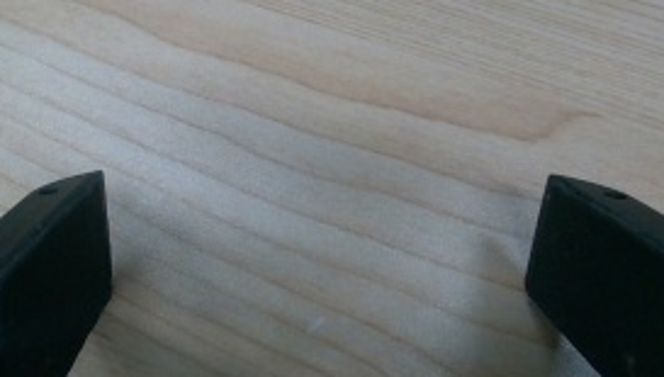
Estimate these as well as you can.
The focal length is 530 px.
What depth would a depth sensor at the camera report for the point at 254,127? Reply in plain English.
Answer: 117mm, roughly.
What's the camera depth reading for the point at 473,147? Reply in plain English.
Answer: 120mm, roughly.
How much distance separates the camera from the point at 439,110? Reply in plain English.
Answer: The camera is 124mm from the point at 439,110.
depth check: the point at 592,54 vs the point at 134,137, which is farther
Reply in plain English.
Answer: The point at 592,54, it's more distant.
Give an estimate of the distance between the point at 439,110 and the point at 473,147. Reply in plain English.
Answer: About 11mm apart.
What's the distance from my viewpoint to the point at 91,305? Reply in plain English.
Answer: That's 82mm.
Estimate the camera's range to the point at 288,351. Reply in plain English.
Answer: Approximately 96mm.
